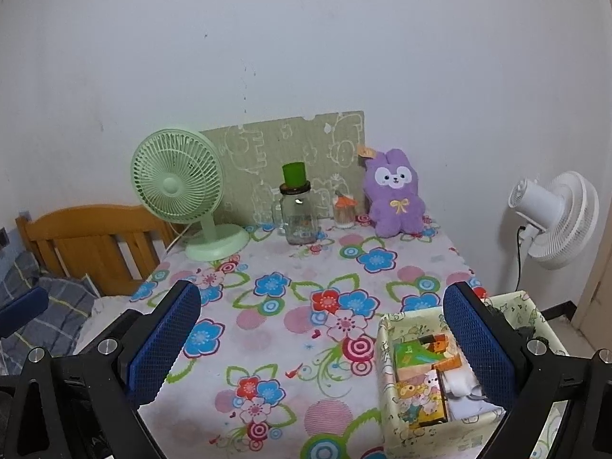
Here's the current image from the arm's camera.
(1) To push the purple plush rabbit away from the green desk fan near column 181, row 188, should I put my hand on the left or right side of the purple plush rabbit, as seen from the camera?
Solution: left
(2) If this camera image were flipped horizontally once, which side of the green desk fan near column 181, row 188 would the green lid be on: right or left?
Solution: left
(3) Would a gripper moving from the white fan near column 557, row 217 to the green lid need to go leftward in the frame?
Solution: yes
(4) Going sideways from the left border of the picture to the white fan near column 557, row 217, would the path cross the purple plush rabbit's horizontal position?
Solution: yes
